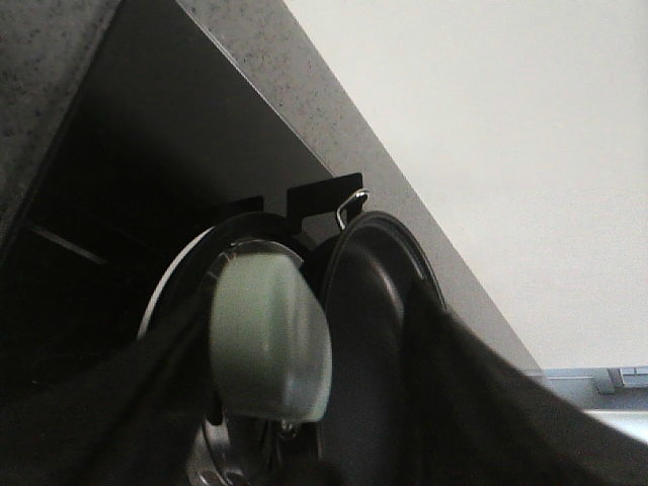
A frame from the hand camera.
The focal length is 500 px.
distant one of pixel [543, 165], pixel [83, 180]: Pixel [543, 165].
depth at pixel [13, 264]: 7 in.
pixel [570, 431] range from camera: 3 in.
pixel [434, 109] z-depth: 18 in.
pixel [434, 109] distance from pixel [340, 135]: 4 in.
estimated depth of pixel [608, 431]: 3 in.
